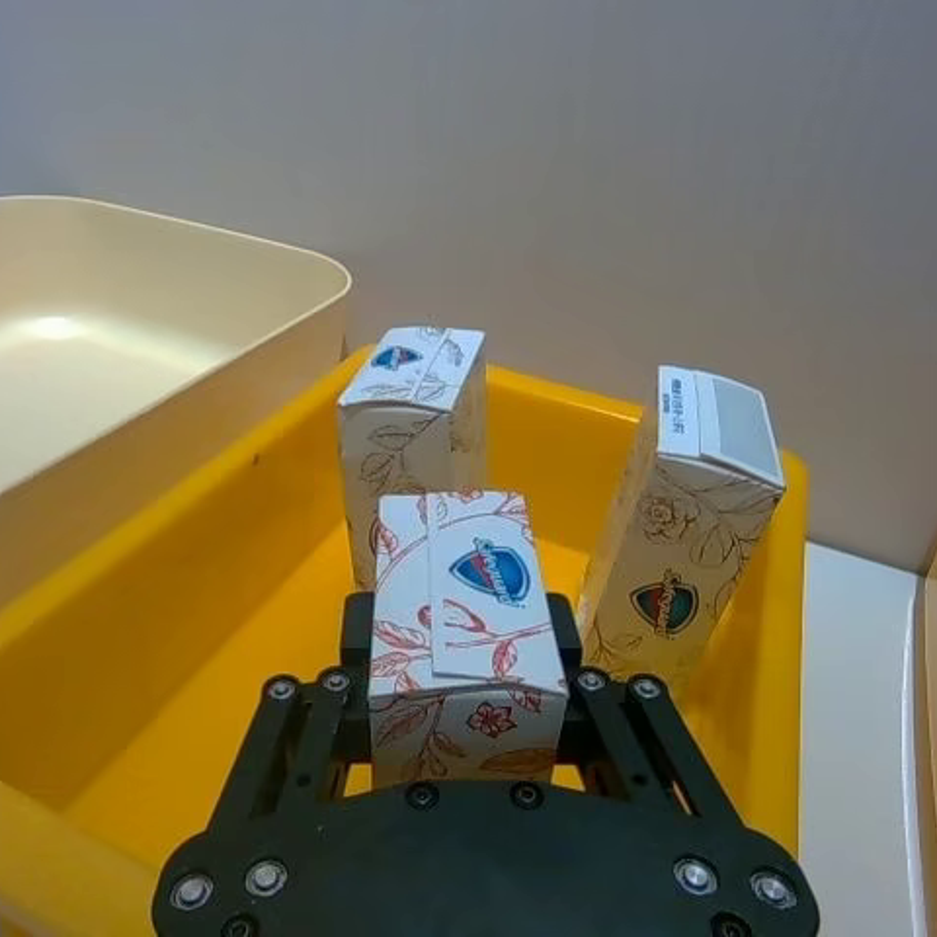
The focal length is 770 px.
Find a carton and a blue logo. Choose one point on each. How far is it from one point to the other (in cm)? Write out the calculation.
Carton: at (467, 674), depth ~ 14.0 cm
Blue logo: at (492, 567), depth ~ 15.8 cm
Offset in the image plane ~ 1.9 cm
Depth offset = 15.8 - 14.0 = 1.8 cm
Distance = sqrt(offset in the image plane**2 + depth offset**2) = sqrt(1.9**2 + 1.8**2) = 2.6 cm
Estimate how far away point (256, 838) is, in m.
0.12
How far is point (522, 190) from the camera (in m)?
0.35
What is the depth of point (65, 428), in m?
0.39
